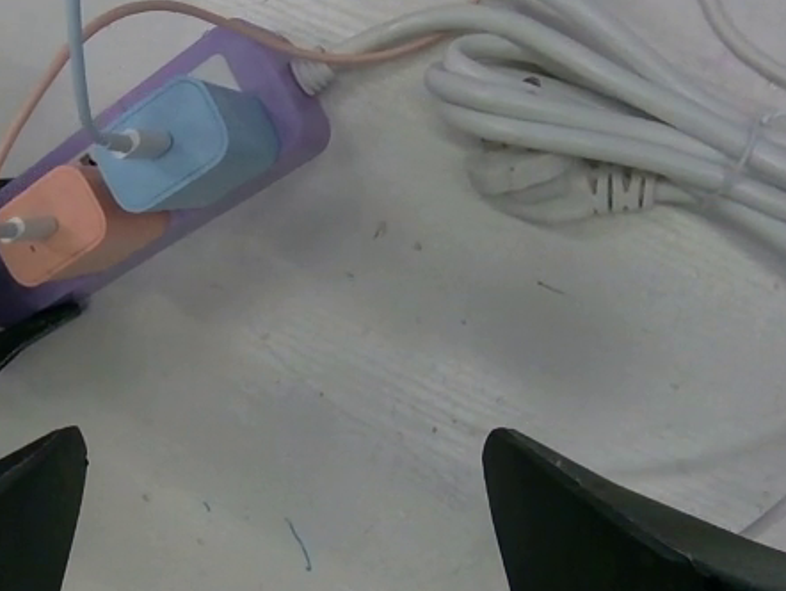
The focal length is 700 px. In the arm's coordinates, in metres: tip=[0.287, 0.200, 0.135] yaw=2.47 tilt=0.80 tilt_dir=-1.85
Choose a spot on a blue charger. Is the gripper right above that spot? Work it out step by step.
Blue charger: at (226, 141)
Spot straight below the gripper: (408, 362)
Error right in the picture ≈ -0.033 m
Error up in the picture ≈ 0.071 m
Picture right, in the arm's axes = (cos(yaw), sin(yaw)) = (cos(2.47), sin(2.47)) = (-0.783, 0.622)
Picture up, in the arm's axes = (-sin(yaw), cos(yaw)) = (-0.622, -0.783)
Move = error right × picture right + error up × picture up = -0.033 × (-0.783, 0.622) + 0.071 × (-0.622, -0.783) = (-0.018, -0.076) m
Target = tip + move = (0.287, 0.200) + (-0.018, -0.076) = (0.269, 0.124) m
Length of the move = √((-0.018)² + (-0.076)²) = 0.078 m
Lined up (within 0.02 m)? 0.078 ≥ 0.02, so no
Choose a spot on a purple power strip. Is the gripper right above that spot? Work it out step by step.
Purple power strip: at (262, 73)
Spot straight below the gripper: (408, 362)
Error right in the picture ≈ -0.045 m
Error up in the picture ≈ 0.100 m
Picture right, in the arm's axes = (cos(yaw), sin(yaw)) = (cos(2.47), sin(2.47)) = (-0.783, 0.622)
Picture up, in the arm's axes = (-sin(yaw), cos(yaw)) = (-0.622, -0.783)
Move = error right × picture right + error up × picture up = -0.045 × (-0.783, 0.622) + 0.100 × (-0.622, -0.783) = (-0.027, -0.106) m
Target = tip + move = (0.287, 0.200) + (-0.027, -0.106) = (0.260, 0.094) m
Length of the move = √((-0.027)² + (-0.106)²) = 0.109 m
Lined up (within 0.02 m)? 0.109 ≥ 0.02, so no
